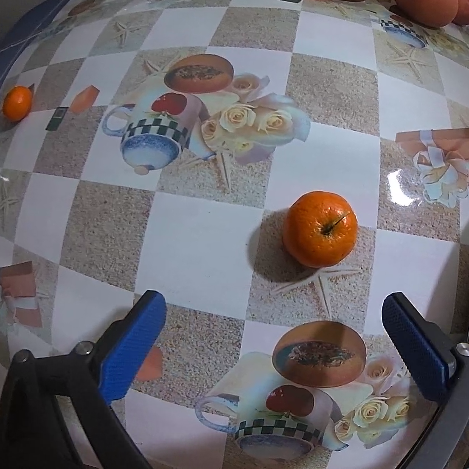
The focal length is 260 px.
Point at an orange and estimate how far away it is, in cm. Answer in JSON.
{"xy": [320, 224], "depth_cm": 11.4}
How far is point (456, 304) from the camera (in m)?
0.134
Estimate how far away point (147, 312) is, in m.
0.090
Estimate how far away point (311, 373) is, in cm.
12.4
